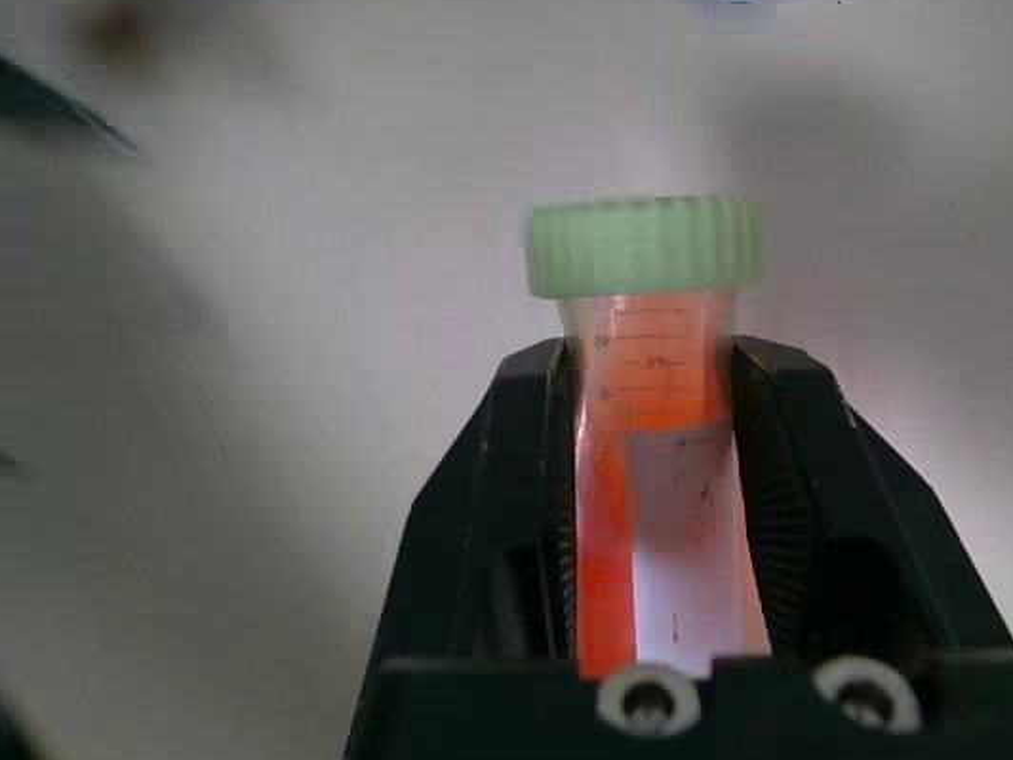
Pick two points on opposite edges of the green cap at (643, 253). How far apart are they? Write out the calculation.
Actual size ≈ 1.2 cm
Edge pixels: (641, 196), (646, 293)
Size in the image = √((646 - 641)² + (293 - 196)²) = 97 px
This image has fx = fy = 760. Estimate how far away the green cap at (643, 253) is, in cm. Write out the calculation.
Depth = focal length · actual size / size in the image = 760 · 1.2 / 97 = 9.4 cm
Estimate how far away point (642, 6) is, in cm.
18.0
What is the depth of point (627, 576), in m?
0.103
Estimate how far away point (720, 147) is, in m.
0.169
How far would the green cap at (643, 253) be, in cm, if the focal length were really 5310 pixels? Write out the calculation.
Depth = focal length · actual size / size in the image = 5310 · 1.2 / 97 = 65.7 cm
